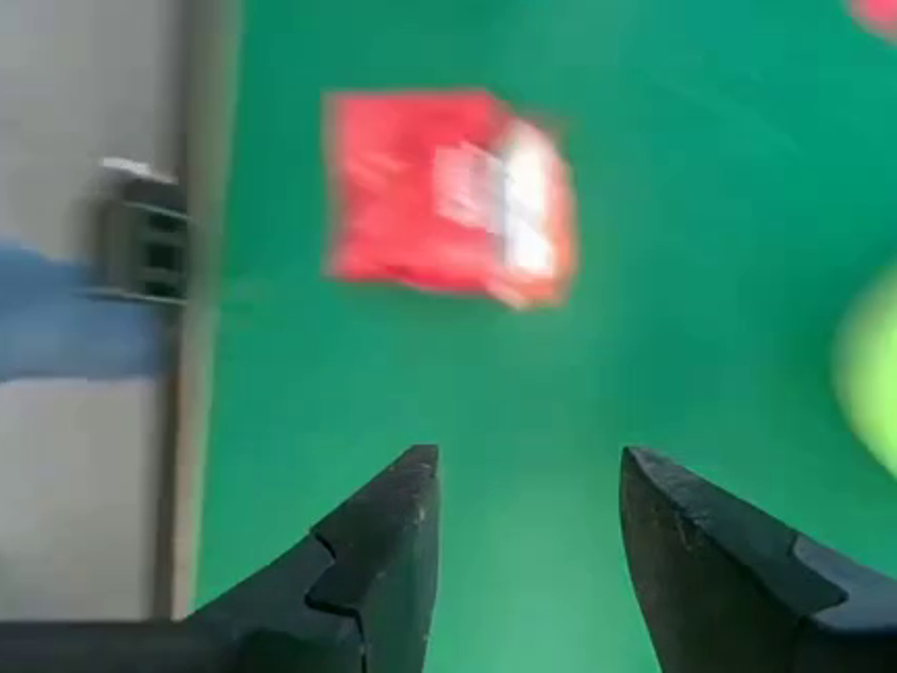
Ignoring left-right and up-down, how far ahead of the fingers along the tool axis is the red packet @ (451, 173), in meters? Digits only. 0.220
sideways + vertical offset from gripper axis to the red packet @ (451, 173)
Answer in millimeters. 25 left, 32 up
